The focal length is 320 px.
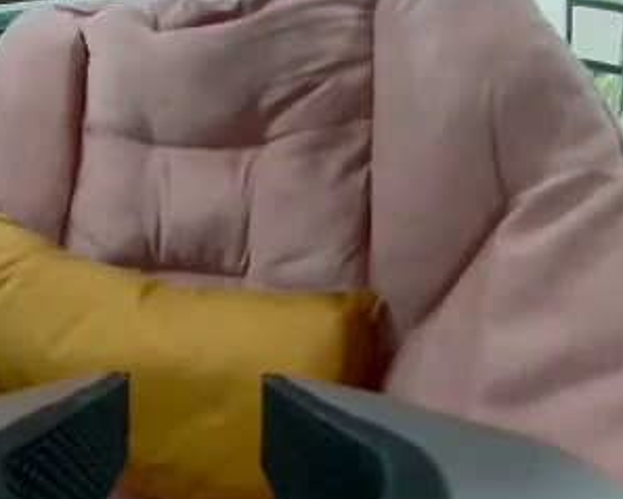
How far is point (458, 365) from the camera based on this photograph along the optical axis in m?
0.17

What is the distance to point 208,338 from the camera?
19.5 centimetres

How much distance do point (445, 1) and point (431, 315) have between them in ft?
0.83

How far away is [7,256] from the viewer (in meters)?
0.17

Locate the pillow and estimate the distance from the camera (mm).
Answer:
(147, 357), 179 mm

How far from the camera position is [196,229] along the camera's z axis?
309mm

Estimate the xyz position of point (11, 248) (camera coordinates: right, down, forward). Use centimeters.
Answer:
(-23.4, 0.5, 17.8)

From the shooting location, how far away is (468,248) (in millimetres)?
219

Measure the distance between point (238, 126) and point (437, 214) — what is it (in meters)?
0.21

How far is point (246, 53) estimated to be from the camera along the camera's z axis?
0.28 metres

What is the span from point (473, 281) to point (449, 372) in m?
0.05

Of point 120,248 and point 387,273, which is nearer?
point 387,273

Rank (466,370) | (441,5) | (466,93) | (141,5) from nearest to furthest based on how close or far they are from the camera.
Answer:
1. (466,370)
2. (466,93)
3. (441,5)
4. (141,5)

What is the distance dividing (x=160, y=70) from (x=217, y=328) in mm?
274

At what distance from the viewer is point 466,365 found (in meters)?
0.16

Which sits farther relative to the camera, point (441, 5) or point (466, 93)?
point (441, 5)

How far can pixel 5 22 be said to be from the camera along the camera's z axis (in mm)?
1258

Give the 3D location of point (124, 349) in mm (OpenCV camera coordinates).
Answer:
(-115, 68, 177)
